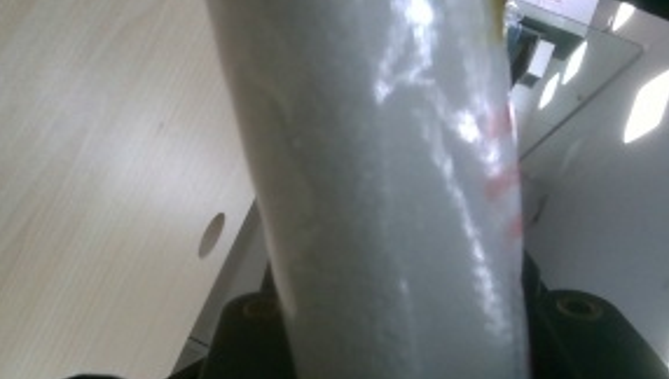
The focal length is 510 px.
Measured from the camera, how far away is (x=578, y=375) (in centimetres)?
6.4

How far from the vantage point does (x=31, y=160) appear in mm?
233

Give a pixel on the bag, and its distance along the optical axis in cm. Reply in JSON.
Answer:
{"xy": [387, 183], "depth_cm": 5.5}

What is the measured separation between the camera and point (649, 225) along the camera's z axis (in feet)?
9.165

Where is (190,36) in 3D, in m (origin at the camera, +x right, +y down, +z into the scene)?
(-0.090, -0.097, 0.323)

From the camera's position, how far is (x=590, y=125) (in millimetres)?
3507

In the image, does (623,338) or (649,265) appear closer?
(623,338)

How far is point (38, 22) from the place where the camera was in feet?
0.674

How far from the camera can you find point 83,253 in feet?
1.009

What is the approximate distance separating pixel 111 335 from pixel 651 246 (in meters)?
3.016

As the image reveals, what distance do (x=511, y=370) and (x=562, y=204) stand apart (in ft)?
12.329

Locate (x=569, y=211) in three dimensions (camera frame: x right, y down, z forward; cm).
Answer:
(159.0, 15.0, 339.7)

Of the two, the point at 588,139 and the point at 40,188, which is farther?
the point at 588,139

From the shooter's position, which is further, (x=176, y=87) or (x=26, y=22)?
(x=176, y=87)

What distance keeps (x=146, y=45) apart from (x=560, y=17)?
404.5cm

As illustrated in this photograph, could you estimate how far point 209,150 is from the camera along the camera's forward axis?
1.393ft

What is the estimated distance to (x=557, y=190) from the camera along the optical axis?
11.732ft

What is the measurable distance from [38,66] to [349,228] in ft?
0.688
